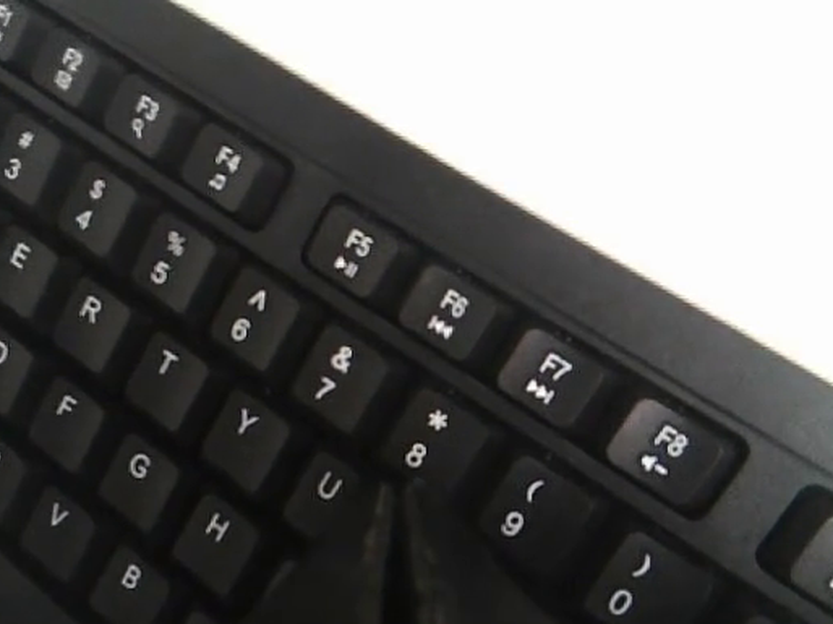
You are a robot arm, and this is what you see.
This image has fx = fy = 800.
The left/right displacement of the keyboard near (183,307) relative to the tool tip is 0.037 m left.
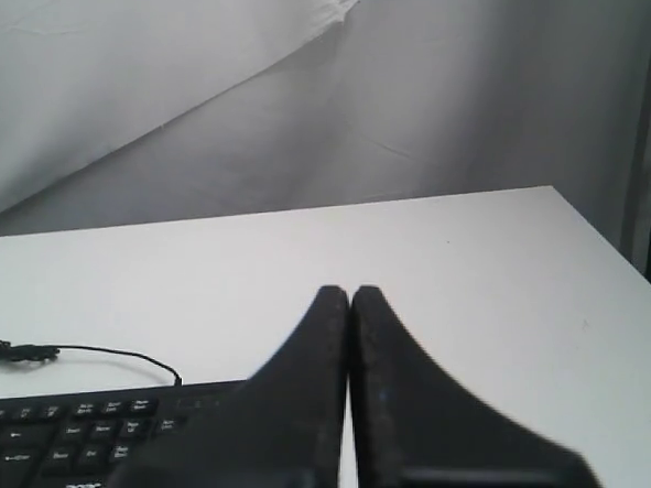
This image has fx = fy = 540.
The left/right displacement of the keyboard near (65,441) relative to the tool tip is 0.179 m left.
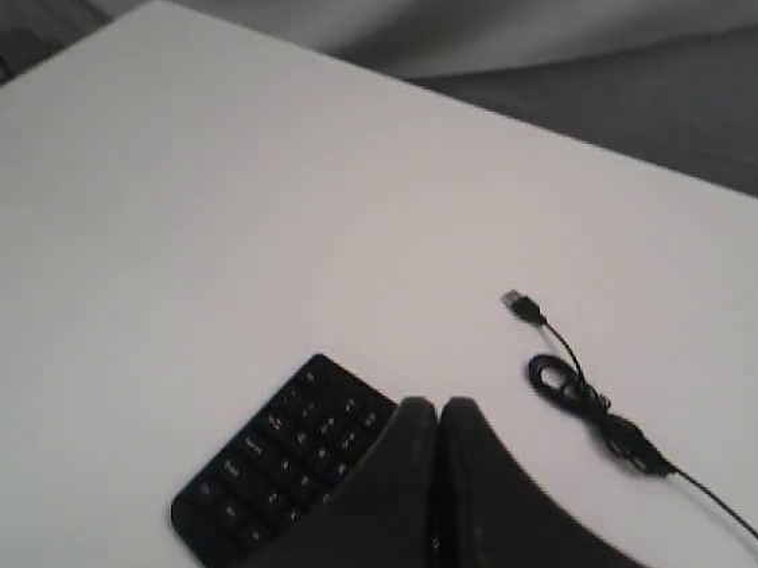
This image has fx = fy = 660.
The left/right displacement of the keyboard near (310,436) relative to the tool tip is 0.077 m left.
